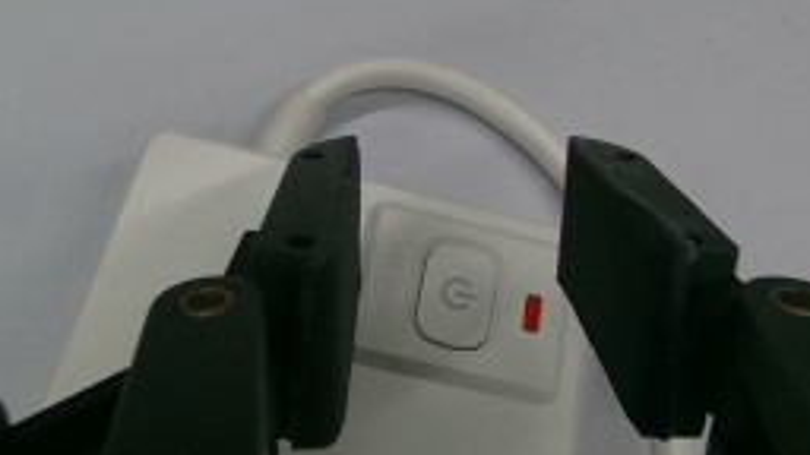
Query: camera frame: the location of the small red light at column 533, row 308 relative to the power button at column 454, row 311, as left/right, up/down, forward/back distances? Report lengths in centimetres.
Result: Right 1.4 cm, up 0.0 cm, forward 0.2 cm.
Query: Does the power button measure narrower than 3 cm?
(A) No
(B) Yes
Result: B
